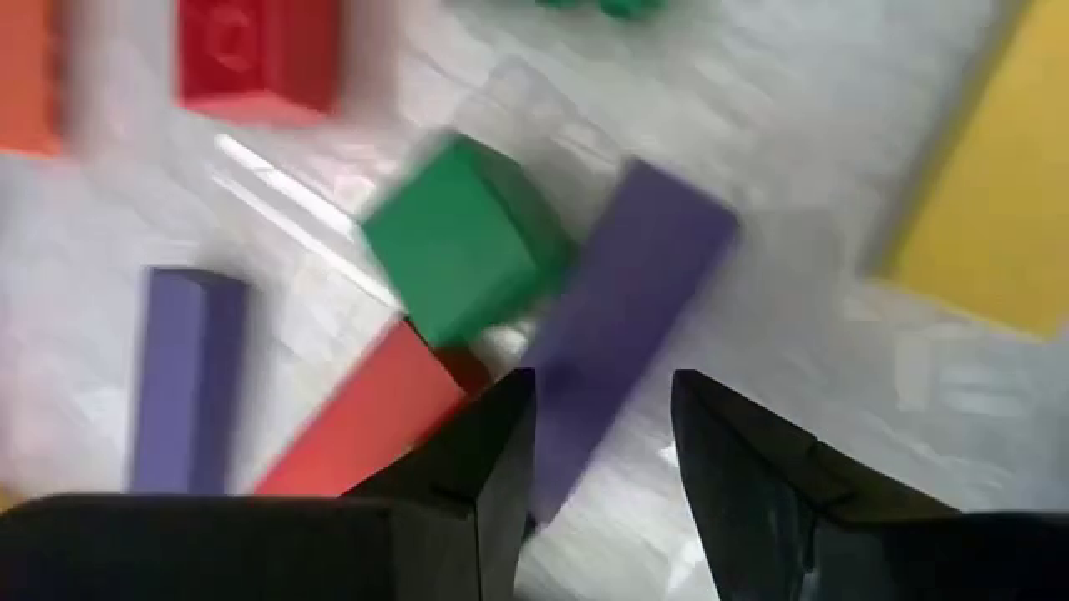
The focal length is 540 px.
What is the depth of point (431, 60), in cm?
13.5
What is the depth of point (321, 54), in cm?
13.8
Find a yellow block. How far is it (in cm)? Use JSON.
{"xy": [981, 249], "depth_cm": 8.6}
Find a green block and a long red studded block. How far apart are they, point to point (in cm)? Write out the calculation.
Green block: pixel (465, 236), depth ≈ 10.2 cm
Long red studded block: pixel (258, 44), depth ≈ 12.7 cm
Offset across the image ≈ 7.2 cm
Depth offset = 12.7 − 10.2 = 2.5 cm
Distance = √(offset across the image² + depth offset²) = √(7.2² + 2.5²) = 7.6 cm
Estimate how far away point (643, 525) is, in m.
0.123
